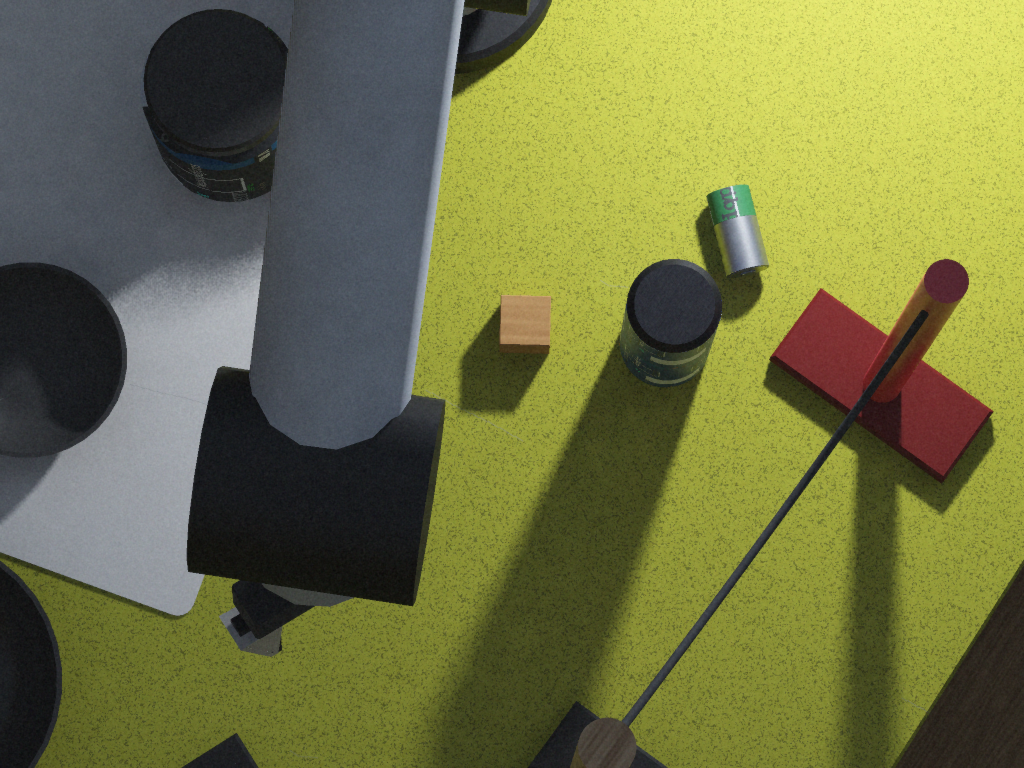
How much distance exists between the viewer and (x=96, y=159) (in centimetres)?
234.3

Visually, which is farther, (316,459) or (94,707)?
(94,707)

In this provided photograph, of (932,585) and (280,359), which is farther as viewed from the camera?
(932,585)

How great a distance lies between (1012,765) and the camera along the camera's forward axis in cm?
315.3

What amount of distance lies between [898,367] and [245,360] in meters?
0.395

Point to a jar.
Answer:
(216,102)

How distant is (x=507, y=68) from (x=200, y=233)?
207 mm

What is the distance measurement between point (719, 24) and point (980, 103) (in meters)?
0.162

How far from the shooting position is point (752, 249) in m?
2.312

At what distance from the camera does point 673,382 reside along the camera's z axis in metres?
2.304

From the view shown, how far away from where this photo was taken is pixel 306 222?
5.865 feet

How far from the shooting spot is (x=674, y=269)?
7.217 feet

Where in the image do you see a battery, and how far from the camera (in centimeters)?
(737, 231), 231.3 centimeters

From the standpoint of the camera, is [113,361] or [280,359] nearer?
[280,359]

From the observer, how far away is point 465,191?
234.3 centimetres

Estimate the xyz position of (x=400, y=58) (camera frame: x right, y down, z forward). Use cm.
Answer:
(-4.9, -14.4, 175.9)

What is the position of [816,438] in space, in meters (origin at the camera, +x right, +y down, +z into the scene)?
(0.178, 0.032, 2.321)

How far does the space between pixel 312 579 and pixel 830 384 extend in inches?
21.84

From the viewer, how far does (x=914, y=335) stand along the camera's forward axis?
6.685 feet
